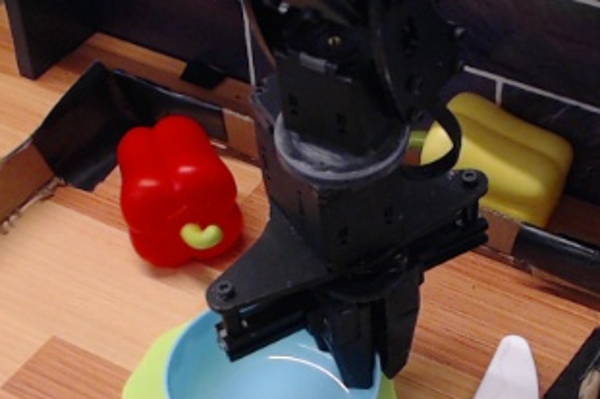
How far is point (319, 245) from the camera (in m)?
0.37
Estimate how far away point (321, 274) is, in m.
0.37
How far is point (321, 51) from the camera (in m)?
0.32
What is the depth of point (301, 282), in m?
0.37
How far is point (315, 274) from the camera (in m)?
0.37
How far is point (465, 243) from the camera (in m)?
0.41
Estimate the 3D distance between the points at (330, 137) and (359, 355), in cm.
9.7
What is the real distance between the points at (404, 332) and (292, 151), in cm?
9.5
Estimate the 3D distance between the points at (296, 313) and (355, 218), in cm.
4.4
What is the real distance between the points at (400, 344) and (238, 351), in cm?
6.2
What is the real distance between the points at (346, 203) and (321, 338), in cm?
5.9
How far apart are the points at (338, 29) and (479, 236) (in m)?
0.11
